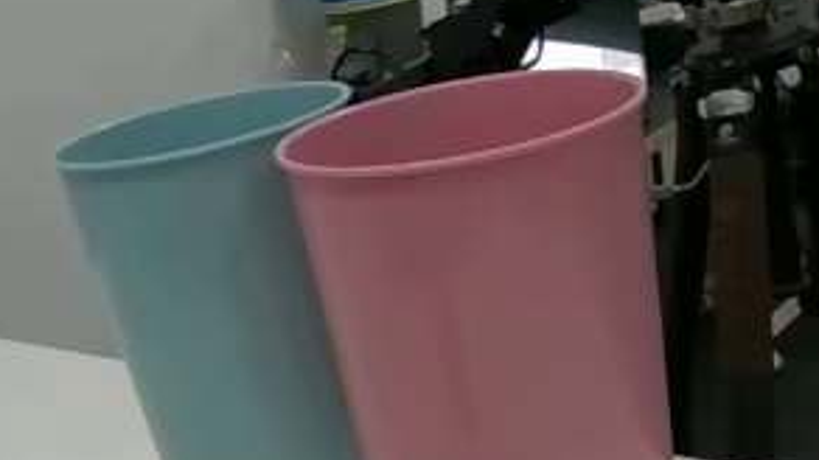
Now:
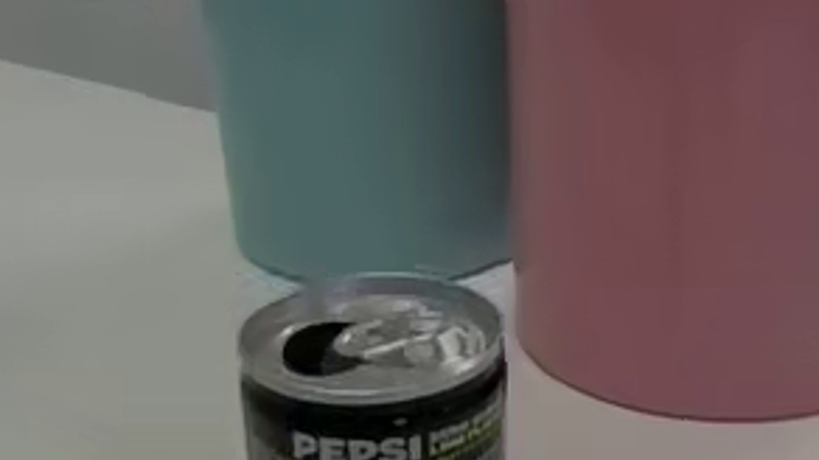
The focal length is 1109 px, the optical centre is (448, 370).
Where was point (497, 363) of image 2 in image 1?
out of view
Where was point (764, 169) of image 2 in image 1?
[519, 453]
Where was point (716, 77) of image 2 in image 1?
[470, 400]
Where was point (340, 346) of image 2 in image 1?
out of view
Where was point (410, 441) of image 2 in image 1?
out of view
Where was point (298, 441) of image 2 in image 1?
out of view
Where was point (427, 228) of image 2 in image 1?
out of view
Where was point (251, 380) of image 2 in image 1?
out of view
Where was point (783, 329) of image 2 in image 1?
out of view
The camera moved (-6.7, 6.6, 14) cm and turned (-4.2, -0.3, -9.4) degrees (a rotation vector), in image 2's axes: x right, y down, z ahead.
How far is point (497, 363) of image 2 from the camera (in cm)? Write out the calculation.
Match in image 1: out of view, so can't triangulate
Estimated depth ~ 20.9 cm
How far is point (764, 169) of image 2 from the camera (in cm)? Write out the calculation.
Match in image 1: (519, 453)
Lens distortion: small
Corrected for the turn = (519, 453) rotated by (4.2, 0.3, 9.4) degrees = (517, 383)
Parallax in x = 517 - 764 = -247 px
Pixels from centre = 517 - 448 = 69 px
Depth = (focal length * move right - pixels from centre * move ahead) / parallax = (1109 * (-6.7) - 69 * 14) / (-247) = (-7430.3 - 966) / (-247) = -8396.3 / (-247) = 34.0 cm
